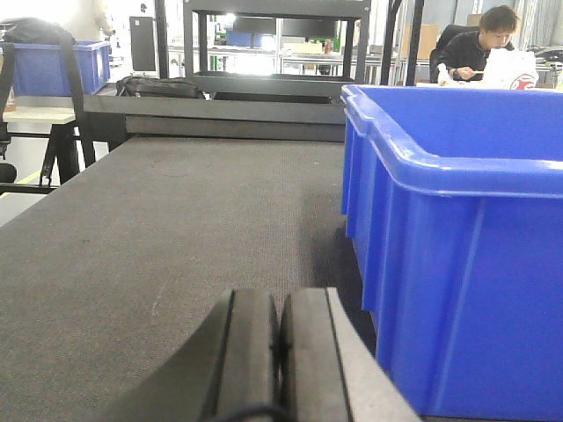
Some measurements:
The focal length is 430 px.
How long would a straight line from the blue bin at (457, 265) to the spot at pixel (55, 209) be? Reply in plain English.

It's about 54 centimeters.

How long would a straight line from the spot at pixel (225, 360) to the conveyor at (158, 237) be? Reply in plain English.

It's about 47 centimeters.

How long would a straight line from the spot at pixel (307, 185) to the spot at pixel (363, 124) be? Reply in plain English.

It's about 40 centimeters.

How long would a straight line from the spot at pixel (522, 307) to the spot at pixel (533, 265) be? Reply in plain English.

It's about 3 centimeters.

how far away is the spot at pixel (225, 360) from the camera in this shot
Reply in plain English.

8 centimeters.

